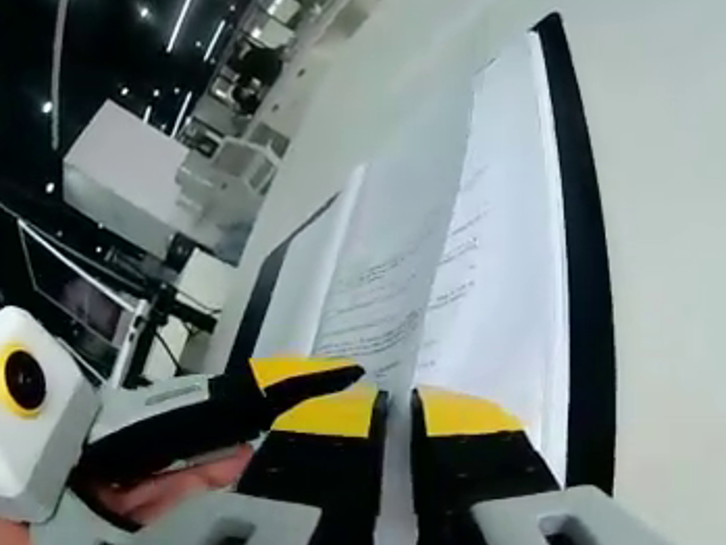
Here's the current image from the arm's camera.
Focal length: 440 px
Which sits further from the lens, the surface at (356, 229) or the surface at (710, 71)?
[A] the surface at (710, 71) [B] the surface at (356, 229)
B
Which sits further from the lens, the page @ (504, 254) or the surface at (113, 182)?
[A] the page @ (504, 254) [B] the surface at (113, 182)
B
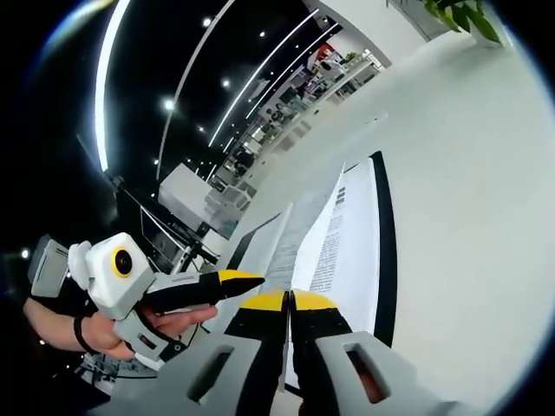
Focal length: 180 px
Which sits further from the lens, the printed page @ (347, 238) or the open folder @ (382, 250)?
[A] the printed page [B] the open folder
A
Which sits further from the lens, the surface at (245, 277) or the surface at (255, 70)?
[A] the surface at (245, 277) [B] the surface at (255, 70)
B
